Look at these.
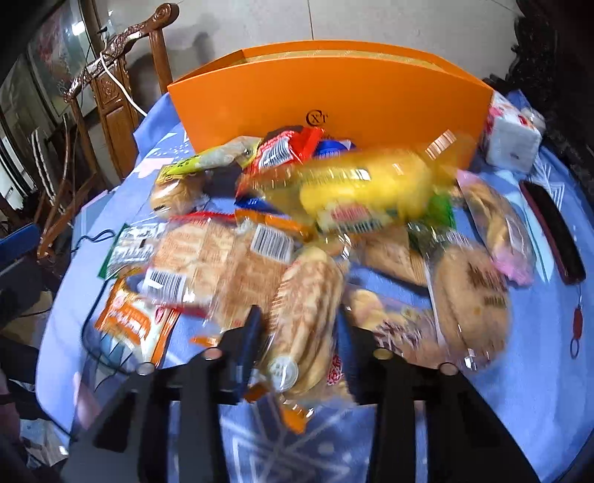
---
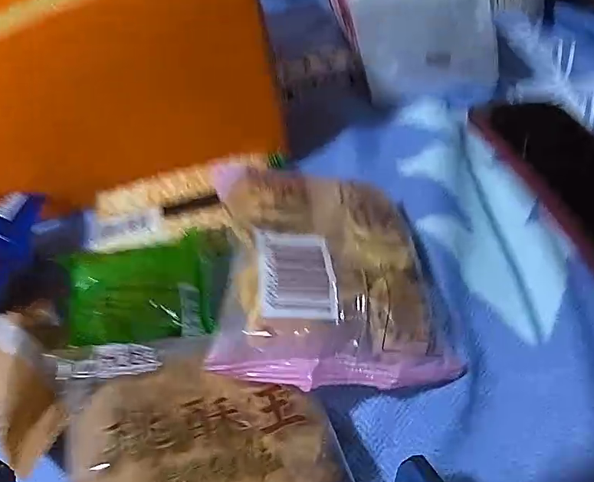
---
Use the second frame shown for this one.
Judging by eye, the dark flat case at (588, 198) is 210 mm from the camera.
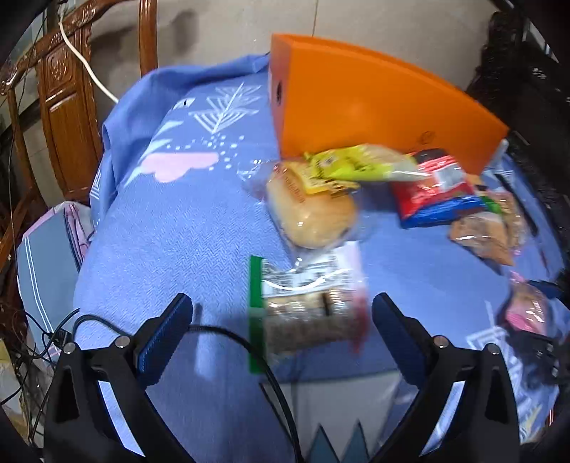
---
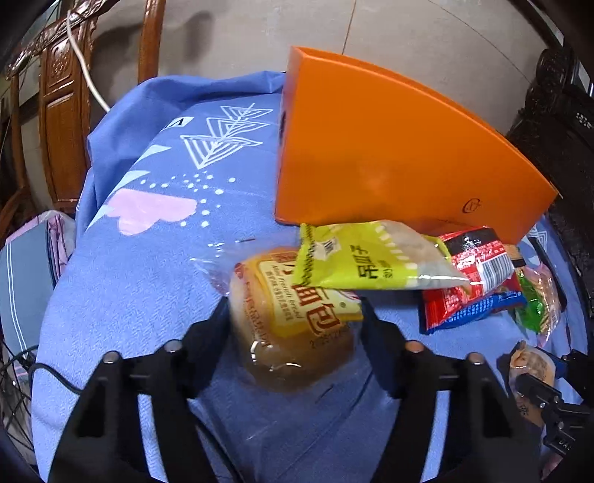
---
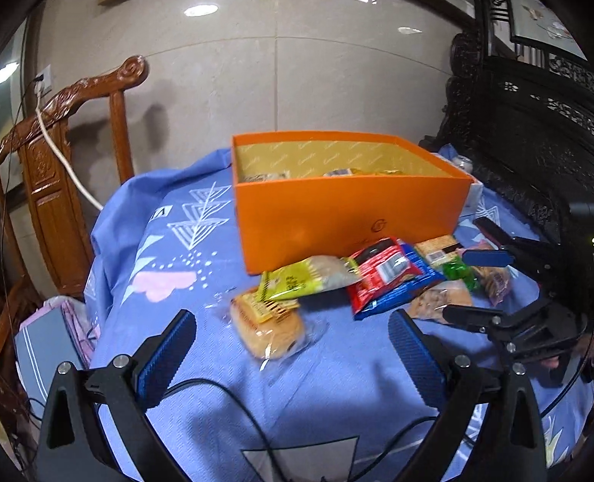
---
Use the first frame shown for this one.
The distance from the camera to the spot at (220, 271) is 160 mm.
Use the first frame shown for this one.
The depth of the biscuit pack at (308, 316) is 103 mm.
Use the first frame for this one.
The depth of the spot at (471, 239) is 162 mm.
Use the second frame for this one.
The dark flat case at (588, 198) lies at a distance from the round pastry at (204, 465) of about 218 mm.
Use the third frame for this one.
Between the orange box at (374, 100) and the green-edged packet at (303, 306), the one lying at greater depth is the orange box.
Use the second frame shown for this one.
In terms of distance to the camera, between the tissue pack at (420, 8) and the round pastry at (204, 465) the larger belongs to the tissue pack.
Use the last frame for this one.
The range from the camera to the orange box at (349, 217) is 248 mm.
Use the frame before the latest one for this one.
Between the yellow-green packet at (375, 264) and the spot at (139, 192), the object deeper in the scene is the spot at (139, 192).
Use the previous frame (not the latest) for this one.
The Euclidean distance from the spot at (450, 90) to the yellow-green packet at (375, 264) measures 541 mm.
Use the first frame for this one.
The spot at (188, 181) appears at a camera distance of 196 mm.
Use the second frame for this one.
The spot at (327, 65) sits 326 mm from the camera.
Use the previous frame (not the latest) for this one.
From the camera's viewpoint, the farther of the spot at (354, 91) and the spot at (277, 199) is the spot at (277, 199).
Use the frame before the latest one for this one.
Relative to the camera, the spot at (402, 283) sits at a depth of 93 mm.
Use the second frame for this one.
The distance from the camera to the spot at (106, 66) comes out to 190 mm.
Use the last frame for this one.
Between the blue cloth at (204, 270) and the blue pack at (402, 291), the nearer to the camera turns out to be the blue pack.
